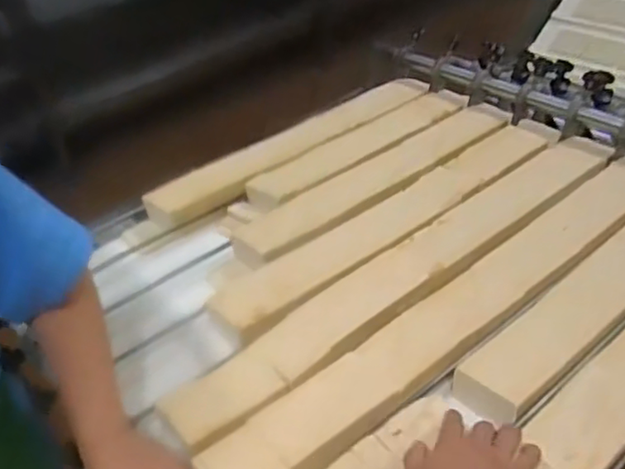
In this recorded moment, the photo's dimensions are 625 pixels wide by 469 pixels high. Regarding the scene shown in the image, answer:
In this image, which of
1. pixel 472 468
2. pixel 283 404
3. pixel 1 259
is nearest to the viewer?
pixel 472 468

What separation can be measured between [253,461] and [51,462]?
1.077 feet

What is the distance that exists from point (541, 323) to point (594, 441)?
16.4 centimetres

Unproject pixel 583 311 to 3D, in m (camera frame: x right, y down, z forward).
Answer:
(0.310, 0.091, 0.728)

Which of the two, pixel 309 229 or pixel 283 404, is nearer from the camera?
pixel 283 404

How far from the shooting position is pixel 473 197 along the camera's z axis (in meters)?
0.919

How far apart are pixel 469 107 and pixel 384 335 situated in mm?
569

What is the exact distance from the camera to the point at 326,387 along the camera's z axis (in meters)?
0.648

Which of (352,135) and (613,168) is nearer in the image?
(613,168)

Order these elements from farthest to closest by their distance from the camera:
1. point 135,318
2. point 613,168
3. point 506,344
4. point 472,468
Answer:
point 613,168, point 135,318, point 506,344, point 472,468

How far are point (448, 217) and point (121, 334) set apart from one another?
0.477 meters

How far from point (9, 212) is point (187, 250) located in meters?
0.429

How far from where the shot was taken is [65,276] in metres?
0.608

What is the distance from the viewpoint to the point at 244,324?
0.725 m

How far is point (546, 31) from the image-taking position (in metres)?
1.591

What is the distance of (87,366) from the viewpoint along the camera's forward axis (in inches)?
24.47

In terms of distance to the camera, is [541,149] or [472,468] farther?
[541,149]

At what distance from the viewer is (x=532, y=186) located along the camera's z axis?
3.033 feet

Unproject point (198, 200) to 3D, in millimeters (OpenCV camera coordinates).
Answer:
(-185, -52, 986)

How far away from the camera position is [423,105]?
1142mm

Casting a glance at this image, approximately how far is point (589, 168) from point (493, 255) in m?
0.258

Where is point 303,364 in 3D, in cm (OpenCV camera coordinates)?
(-1.0, 14.6, 67.3)

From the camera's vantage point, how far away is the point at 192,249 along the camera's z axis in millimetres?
975
